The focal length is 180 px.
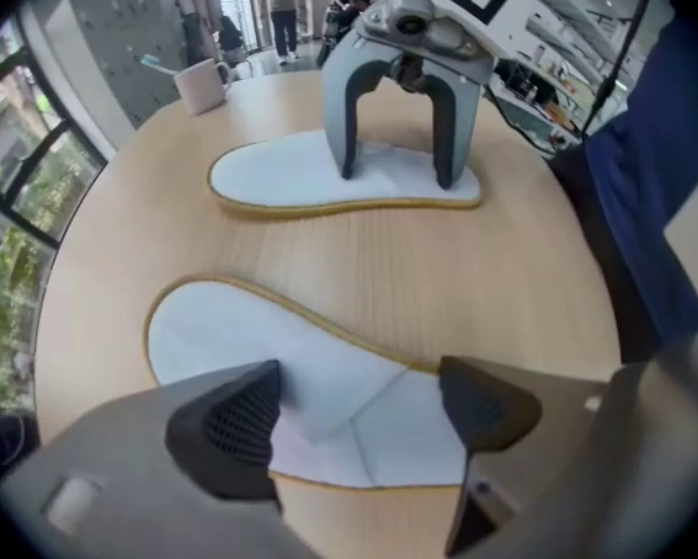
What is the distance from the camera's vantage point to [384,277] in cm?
12.8

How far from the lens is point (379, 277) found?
12.8 centimetres

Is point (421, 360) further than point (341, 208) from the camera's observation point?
No

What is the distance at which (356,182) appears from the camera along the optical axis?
141 millimetres

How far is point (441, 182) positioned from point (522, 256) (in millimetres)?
111

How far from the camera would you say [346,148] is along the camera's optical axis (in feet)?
0.390

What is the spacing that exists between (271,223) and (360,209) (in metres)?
0.073

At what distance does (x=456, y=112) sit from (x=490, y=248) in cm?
11.8

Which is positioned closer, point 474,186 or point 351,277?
point 351,277

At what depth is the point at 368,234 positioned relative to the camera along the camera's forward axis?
139mm

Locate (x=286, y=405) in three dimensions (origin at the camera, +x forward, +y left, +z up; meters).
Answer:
(0.111, 0.043, -0.087)

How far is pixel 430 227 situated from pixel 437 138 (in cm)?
7.9

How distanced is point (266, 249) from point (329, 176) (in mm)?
78

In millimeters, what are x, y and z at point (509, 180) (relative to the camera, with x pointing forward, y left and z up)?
(181, -215, 131)

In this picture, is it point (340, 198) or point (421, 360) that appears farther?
point (340, 198)

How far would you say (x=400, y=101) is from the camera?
23.3 cm

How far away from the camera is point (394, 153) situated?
0.160 meters

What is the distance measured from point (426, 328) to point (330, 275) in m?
0.075

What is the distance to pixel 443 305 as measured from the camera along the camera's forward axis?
12.3 centimetres

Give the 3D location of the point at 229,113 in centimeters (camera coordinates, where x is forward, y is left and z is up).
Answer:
(21.2, 20.3, 27.4)

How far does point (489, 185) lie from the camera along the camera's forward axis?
0.173 metres
